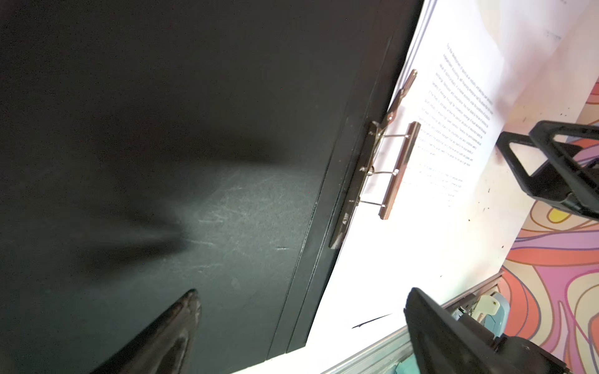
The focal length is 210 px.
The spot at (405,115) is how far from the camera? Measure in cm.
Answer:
16.8 cm
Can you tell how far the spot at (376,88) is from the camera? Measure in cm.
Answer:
14.5 cm
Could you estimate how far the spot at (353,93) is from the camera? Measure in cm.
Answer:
13.7 cm
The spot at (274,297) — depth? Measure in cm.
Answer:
15.9 cm
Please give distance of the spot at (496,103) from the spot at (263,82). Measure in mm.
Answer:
285 mm
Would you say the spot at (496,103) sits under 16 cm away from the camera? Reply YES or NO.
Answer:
NO
